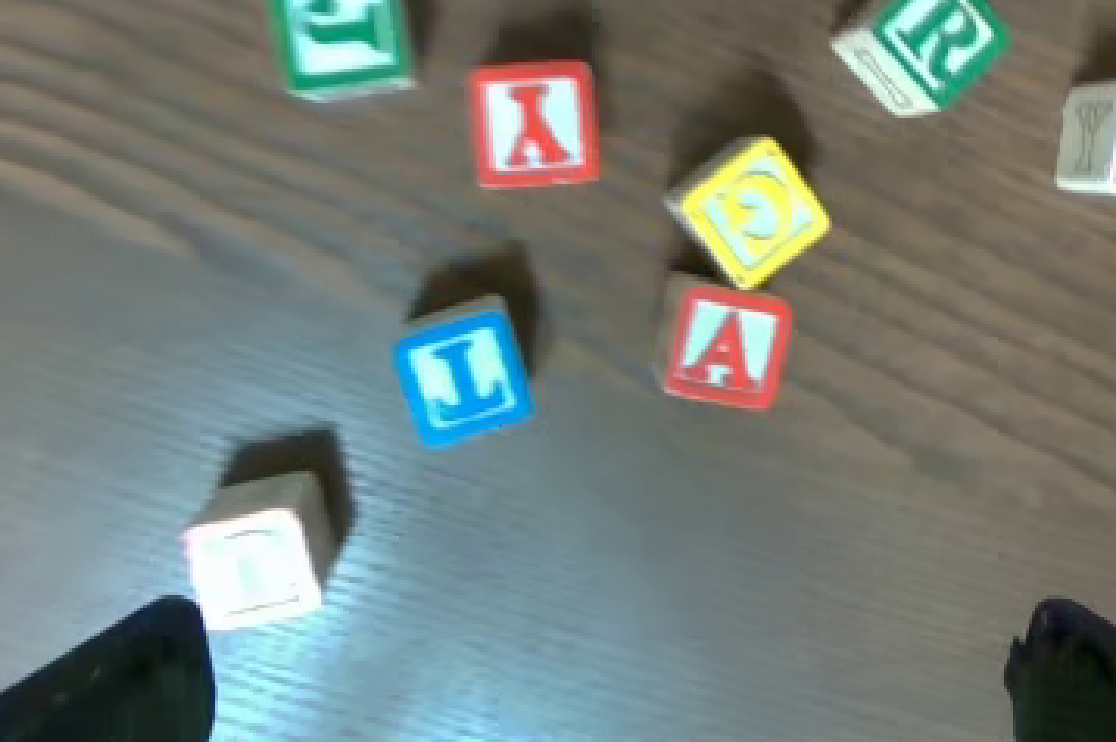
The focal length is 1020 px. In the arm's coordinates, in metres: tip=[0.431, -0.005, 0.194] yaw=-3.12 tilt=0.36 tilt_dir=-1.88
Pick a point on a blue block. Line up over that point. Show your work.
Blue block: at (456, 360)
Spot straight below the gripper: (521, 355)
Error right in the image ≈ -0.017 m
Error up in the image ≈ -0.001 m
Image right, in the arm's axes = (cos(yaw), sin(yaw)) = (cos(-3.12), sin(-3.12)) = (-1.000, -0.022)
Image up, in the arm's axes = (-sin(yaw), cos(yaw)) = (0.022, -1.000)
Move = error right · image right + error up · image up = -0.017 · (-1.000, -0.022) + (-0.001) · (0.022, -1.000) = (0.017, 0.001) m
Target = tip + move = (0.431, -0.005) + (0.017, 0.001) = (0.448, -0.004) m
Length of the move = √(0.017² + 0.001²) = 0.017 m
Lined up before moving (within 0.02 m)? 0.017 < 0.02, so yes
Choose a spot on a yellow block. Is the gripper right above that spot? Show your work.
Yellow block: at (755, 216)
Spot straight below the gripper: (521, 355)
Error right in the image ≈ 0.061 m
Error up in the image ≈ 0.036 m
Image right, in the arm's axes = (cos(yaw), sin(yaw)) = (cos(-3.12), sin(-3.12)) = (-1.000, -0.022)
Image up, in the arm's axes = (-sin(yaw), cos(yaw)) = (0.022, -1.000)
Move = error right · image right + error up · image up = 0.061 · (-1.000, -0.022) + 0.036 · (0.022, -1.000) = (-0.060, -0.037) m
Target = tip + move = (0.431, -0.005) + (-0.060, -0.037) = (0.371, -0.042) m
Length of the move = √((-0.060)² + (-0.037)²) = 0.070 m
Lined up (within 0.02 m)? 0.070 ≥ 0.02, so no
